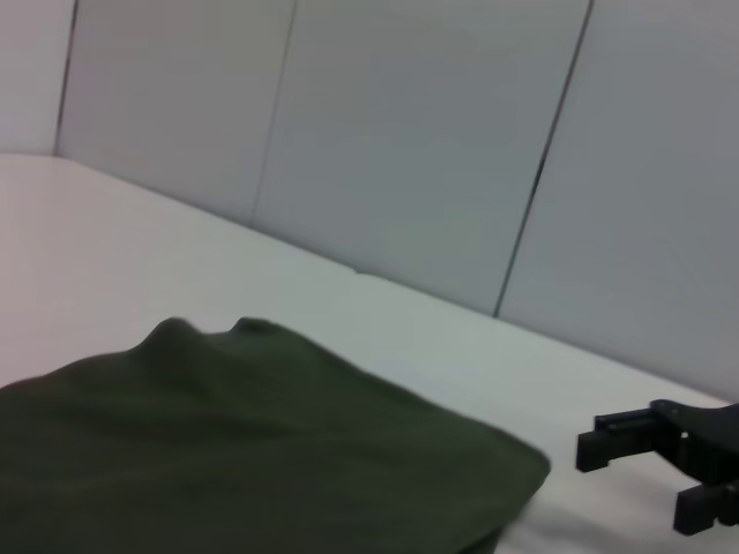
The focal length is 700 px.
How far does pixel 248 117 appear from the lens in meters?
1.01

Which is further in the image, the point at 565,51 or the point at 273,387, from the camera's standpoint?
the point at 565,51

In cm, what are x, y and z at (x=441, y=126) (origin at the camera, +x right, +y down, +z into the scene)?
(10.1, -19.6, 88.6)

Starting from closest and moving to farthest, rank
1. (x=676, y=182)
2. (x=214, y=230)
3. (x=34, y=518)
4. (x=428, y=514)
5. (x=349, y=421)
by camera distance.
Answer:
1. (x=34, y=518)
2. (x=428, y=514)
3. (x=349, y=421)
4. (x=676, y=182)
5. (x=214, y=230)

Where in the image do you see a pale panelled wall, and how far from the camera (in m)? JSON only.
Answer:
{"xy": [462, 151], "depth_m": 0.879}

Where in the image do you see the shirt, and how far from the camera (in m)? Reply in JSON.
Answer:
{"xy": [232, 451], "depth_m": 0.403}

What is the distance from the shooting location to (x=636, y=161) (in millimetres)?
795

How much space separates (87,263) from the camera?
2.225ft

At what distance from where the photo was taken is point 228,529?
0.33 meters

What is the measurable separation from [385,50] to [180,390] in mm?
597

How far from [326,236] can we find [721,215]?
0.49m

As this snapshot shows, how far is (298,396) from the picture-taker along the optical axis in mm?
495

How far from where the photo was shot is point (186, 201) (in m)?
1.08

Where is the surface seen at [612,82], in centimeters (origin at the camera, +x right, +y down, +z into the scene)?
(28.2, -22.4, 79.7)

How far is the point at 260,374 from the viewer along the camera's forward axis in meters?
0.52

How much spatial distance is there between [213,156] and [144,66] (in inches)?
7.09

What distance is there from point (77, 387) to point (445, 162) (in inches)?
22.71

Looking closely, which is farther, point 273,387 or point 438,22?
point 438,22

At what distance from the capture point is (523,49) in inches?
32.82
